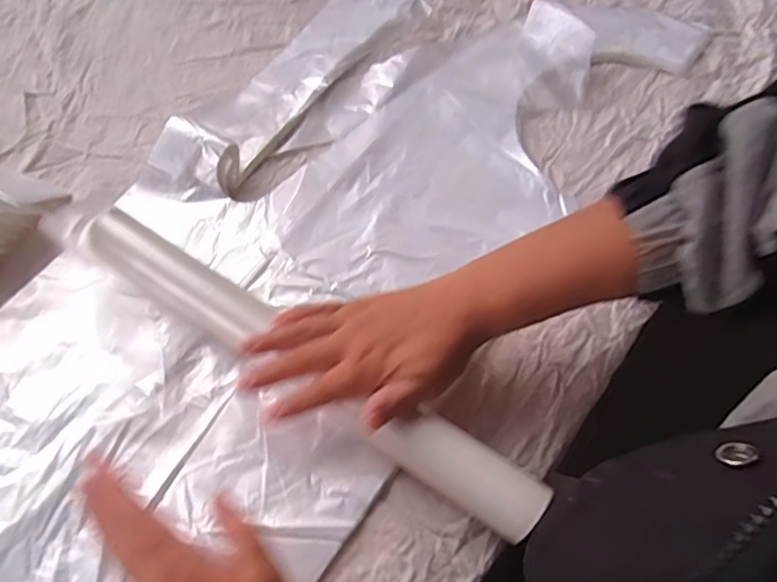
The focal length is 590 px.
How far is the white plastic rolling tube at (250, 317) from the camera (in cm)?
40.3
